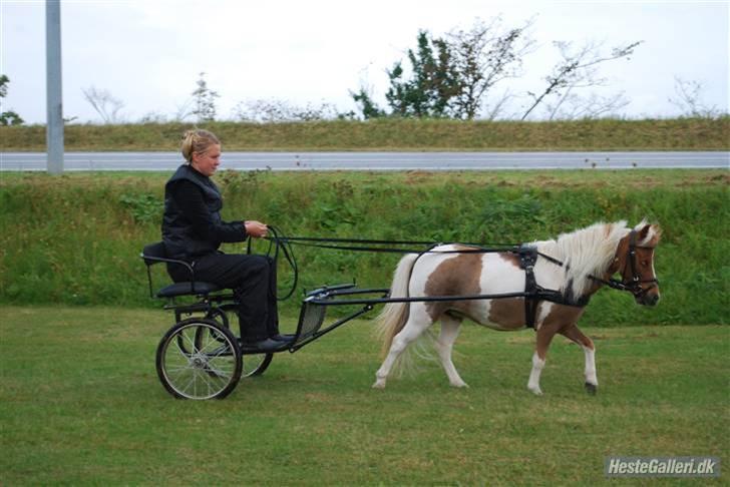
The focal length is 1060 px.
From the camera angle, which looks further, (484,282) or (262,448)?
(484,282)

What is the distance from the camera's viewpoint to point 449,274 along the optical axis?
921 centimetres

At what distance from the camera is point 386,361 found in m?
9.22

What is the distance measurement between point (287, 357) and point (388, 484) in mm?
4504

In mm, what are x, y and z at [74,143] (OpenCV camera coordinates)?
(-6229, -2141, 22656)

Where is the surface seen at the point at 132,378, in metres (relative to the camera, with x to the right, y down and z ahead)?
(-2.10, 1.22, 9.53)

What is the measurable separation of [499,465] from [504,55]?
21.7m

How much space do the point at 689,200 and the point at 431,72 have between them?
13.5 metres

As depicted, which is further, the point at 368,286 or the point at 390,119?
the point at 390,119

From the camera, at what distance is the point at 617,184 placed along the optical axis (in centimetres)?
1573

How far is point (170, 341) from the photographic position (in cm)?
872

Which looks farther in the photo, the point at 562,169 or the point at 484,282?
the point at 562,169

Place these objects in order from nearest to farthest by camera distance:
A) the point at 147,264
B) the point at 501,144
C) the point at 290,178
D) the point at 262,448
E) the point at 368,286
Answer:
the point at 262,448, the point at 147,264, the point at 368,286, the point at 290,178, the point at 501,144

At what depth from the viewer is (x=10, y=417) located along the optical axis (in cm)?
794

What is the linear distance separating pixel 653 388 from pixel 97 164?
12684 millimetres

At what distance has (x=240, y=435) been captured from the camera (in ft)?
24.5

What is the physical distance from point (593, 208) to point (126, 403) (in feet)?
27.7

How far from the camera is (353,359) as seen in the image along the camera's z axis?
35.1 ft

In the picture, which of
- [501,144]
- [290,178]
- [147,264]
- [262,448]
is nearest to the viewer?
[262,448]

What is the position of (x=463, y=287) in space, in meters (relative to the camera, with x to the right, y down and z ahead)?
(0.86, 0.38, 9.17)

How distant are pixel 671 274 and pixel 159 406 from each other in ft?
25.3

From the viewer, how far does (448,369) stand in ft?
30.6

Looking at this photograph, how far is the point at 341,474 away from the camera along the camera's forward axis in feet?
21.7
